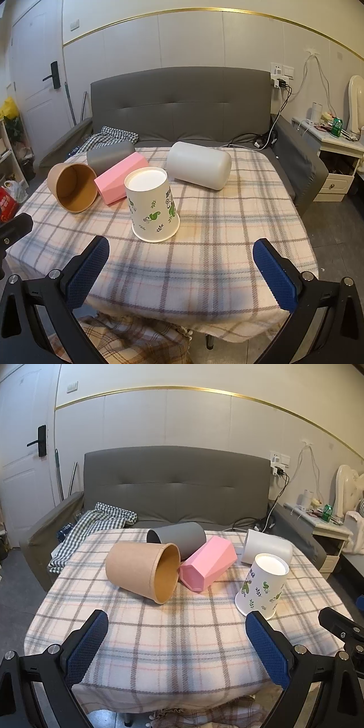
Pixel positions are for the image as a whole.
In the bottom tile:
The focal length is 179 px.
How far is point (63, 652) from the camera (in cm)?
6.2
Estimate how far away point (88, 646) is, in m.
0.078
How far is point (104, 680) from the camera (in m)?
0.156
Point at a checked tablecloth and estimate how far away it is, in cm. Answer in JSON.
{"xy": [153, 639], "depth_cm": 21.0}
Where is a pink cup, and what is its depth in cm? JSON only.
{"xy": [207, 563], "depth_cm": 26.7}
